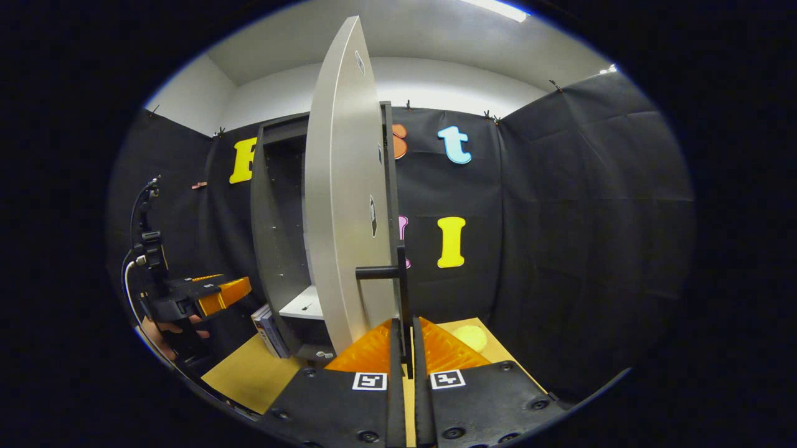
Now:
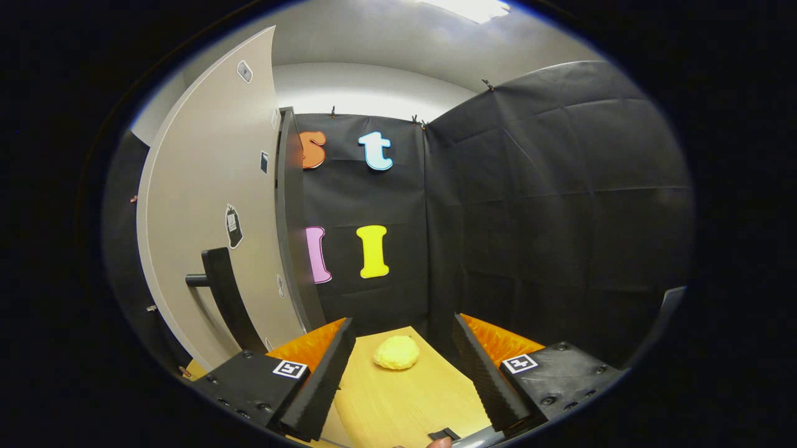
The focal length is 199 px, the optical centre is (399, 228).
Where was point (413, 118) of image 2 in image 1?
[486, 113]
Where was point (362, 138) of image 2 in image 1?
[440, 132]
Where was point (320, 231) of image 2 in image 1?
[403, 220]
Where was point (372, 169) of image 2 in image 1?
[452, 162]
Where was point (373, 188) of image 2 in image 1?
[453, 181]
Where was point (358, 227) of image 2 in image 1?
[439, 218]
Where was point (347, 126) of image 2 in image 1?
[425, 120]
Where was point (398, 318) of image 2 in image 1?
[466, 309]
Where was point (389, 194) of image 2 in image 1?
[468, 187]
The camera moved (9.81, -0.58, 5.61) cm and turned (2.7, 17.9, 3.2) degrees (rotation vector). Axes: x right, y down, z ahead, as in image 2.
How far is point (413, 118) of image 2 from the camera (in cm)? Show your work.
In image 1: (486, 113)
Lens distortion: too large to triangulate
Depth ≈ 131.4 cm
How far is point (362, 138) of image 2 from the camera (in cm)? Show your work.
In image 1: (440, 132)
Lens distortion: too large to triangulate
Depth ≈ 110.1 cm
